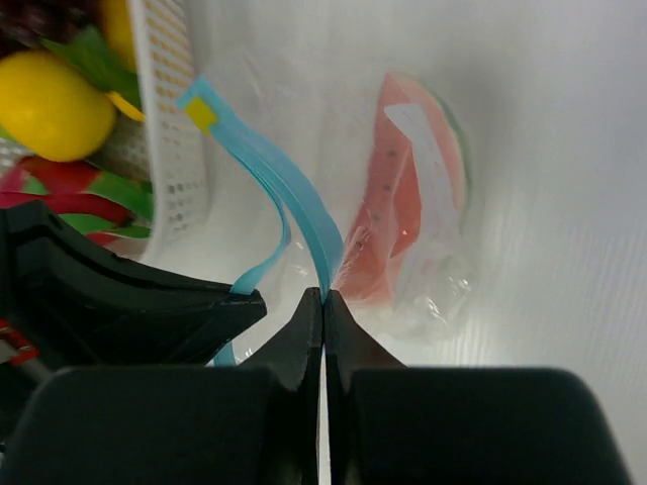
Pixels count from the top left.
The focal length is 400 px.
**Give me the depth of the lemon located at <56, 101>. [centimeters]**
28.3 cm

**How far into the scene is pixel <398, 27>, counting from the camera? [centimeters]**
28.4 cm

**How far away from the viewer does pixel <97, 247> sit? [centimeters]**
16.9 cm

**If I drew a straight line from pixel <110, 228> to the lemon located at <56, 101>, how long would it be? [centimeters]**
10.3 cm

